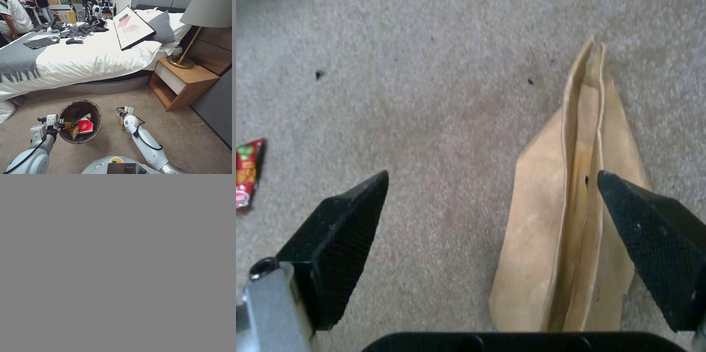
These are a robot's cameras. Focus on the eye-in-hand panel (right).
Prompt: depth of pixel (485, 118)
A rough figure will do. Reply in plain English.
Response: The distance between the lens and pixel (485, 118) is 23 cm.

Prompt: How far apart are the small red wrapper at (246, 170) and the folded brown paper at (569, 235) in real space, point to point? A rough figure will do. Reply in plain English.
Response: The actual distance between the small red wrapper at (246, 170) and the folded brown paper at (569, 235) is close to 36 cm.

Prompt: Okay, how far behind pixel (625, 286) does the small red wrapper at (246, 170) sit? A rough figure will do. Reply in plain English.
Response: The distance from the camera to the small red wrapper at (246, 170) minus the distance to pixel (625, 286) comes out to 10 cm.

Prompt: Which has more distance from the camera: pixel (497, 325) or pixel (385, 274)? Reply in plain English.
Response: From the camera's viewpoint, the farther of pixel (385, 274) and pixel (497, 325) is pixel (385, 274).

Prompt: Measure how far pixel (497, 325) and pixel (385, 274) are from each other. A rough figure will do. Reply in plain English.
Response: The segment joining pixel (497, 325) and pixel (385, 274) has a length of 11 cm.

